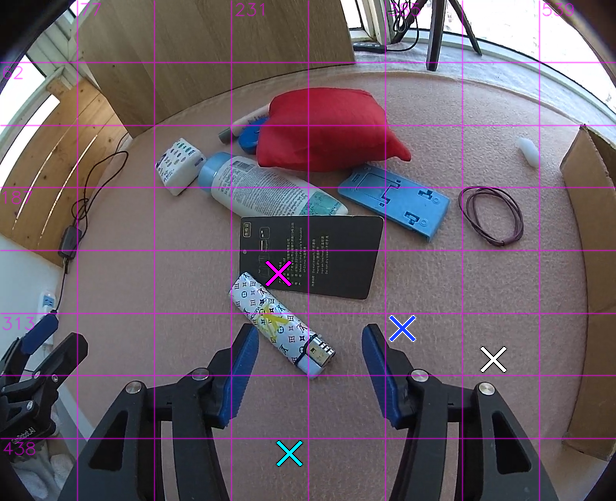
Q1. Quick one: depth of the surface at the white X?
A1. 10.2 cm

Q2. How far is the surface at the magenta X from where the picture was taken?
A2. 15.5 cm

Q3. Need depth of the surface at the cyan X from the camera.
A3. 11.6 cm

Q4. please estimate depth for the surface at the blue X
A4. 12.7 cm

